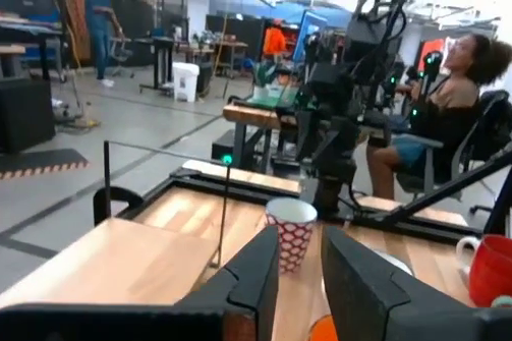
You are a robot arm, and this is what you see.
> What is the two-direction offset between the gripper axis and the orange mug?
Right: 38 millimeters, down: 194 millimeters
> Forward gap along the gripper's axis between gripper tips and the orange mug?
163 millimeters
